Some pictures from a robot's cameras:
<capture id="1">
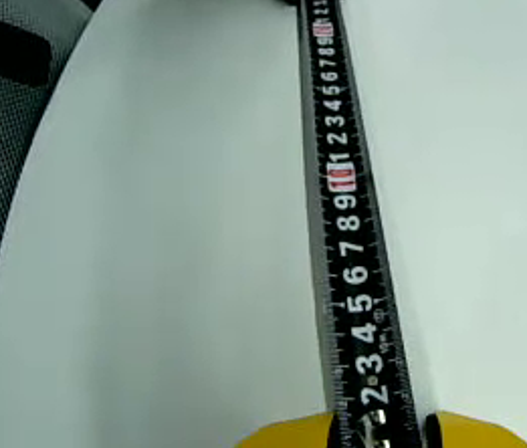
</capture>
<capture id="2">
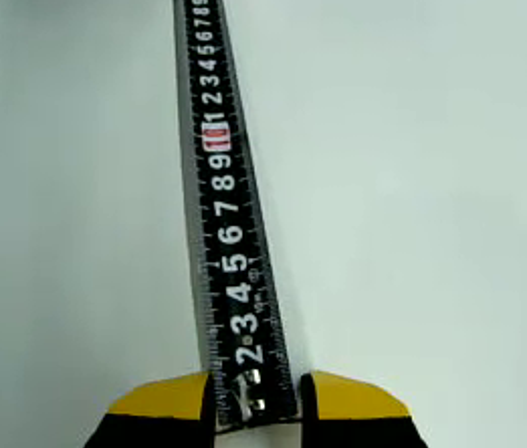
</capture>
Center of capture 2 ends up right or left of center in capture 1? right
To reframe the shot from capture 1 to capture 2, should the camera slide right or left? right
